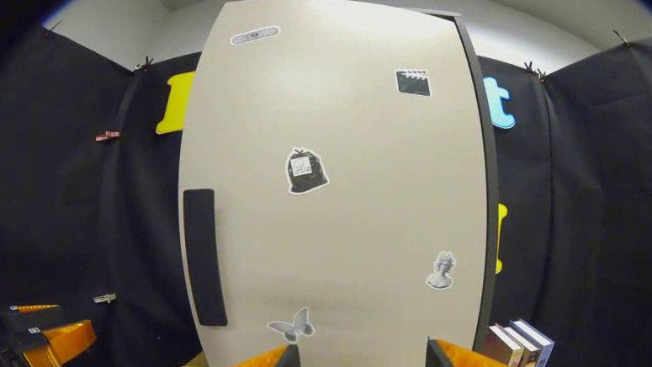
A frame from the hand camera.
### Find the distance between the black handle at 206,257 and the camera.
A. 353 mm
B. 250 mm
B

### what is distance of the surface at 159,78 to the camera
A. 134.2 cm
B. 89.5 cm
B

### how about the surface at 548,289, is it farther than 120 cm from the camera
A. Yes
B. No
B

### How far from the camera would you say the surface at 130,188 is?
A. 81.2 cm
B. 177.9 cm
A

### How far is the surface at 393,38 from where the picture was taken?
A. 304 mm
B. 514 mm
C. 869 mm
A

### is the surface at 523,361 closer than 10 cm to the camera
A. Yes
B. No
B

